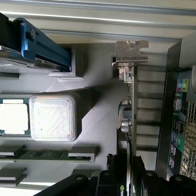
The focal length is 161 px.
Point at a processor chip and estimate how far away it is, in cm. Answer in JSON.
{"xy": [12, 118], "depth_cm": 22.5}
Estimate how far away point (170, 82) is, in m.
0.214
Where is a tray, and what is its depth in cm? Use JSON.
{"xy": [100, 130], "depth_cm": 23.7}
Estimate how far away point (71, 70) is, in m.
0.190
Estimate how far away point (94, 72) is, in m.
0.228
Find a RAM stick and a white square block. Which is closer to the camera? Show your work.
RAM stick: at (42, 154), depth ≈ 23.4 cm
White square block: at (54, 117), depth ≈ 9.1 cm
Comparison: 9.1 < 23.4
Answer: white square block
